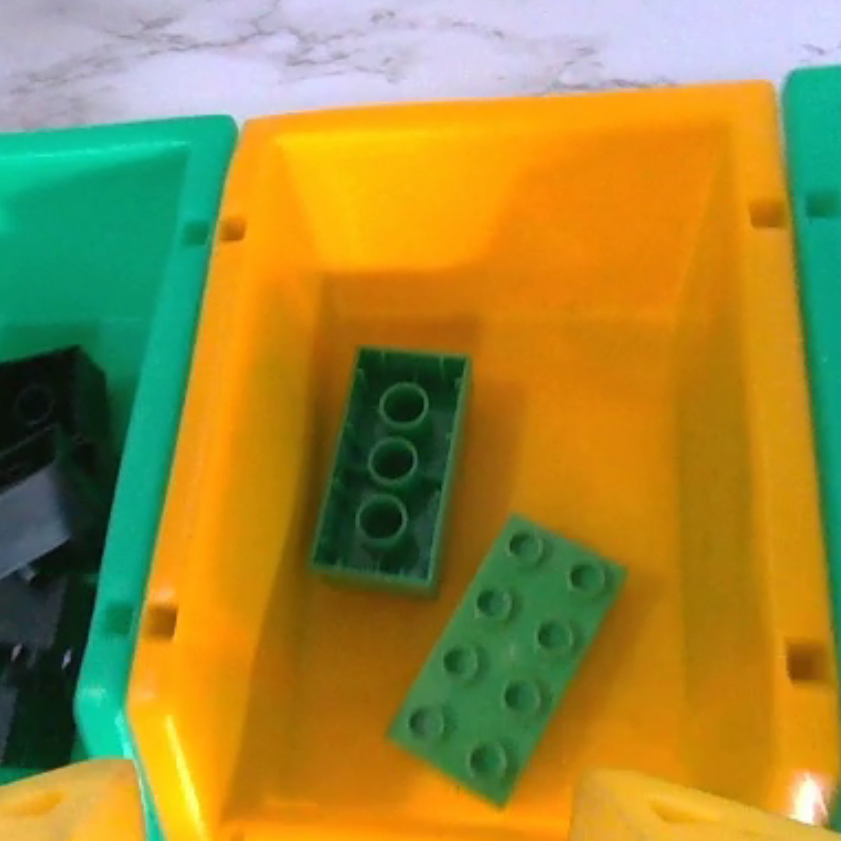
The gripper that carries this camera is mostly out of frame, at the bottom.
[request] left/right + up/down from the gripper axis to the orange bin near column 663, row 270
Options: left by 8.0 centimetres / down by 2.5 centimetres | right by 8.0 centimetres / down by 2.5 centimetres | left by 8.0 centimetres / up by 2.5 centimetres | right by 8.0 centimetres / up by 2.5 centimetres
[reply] right by 8.0 centimetres / up by 2.5 centimetres
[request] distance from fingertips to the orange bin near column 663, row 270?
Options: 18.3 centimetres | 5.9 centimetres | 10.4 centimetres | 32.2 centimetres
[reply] 18.3 centimetres
